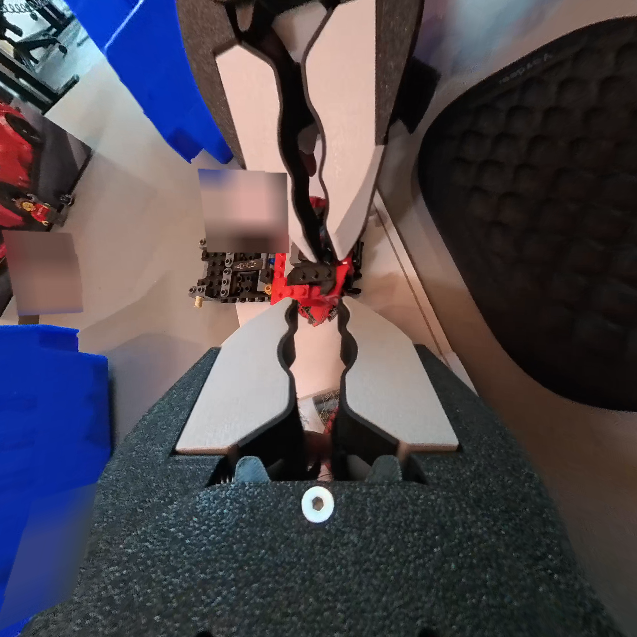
At what distance from the camera does the point at (337,388) appear?
=> 0.160 meters
Hey, which is nearer the camera, the point at (486,297) or the point at (27,64)?
=> the point at (486,297)
I want the one farther from the camera, the point at (544,216) or the point at (360,262).
=> the point at (360,262)
Checking: how far is the point at (307,416) from my camera right now?
=> 0.162 meters
How far off is the point at (510,605) from whoever took this picture?
=> 0.039 meters
